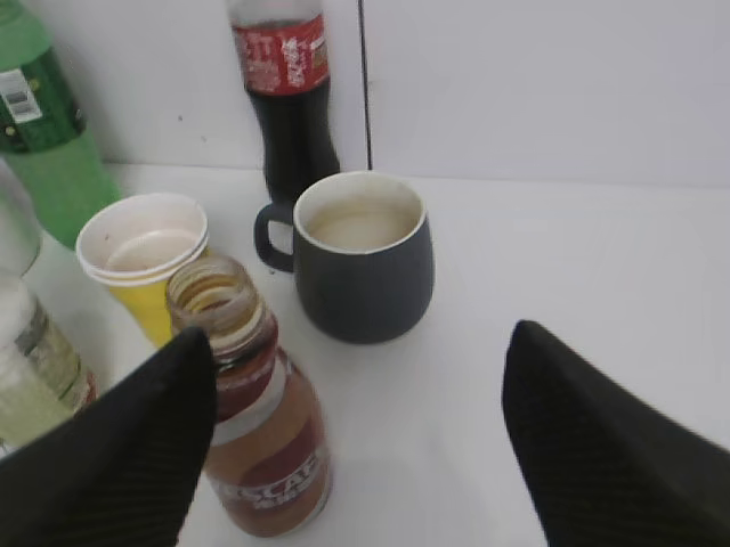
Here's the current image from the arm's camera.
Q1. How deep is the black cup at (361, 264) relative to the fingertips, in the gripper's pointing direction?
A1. 16.9 cm.

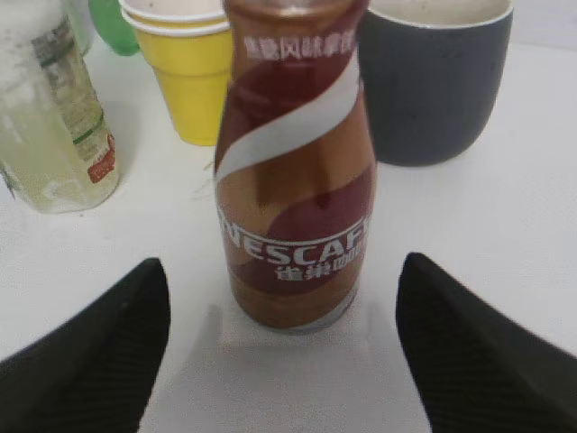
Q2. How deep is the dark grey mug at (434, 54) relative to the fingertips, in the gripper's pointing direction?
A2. 10.8 cm.

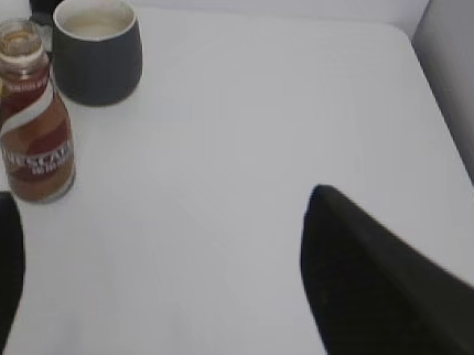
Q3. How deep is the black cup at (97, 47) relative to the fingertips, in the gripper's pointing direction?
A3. 36.5 cm.

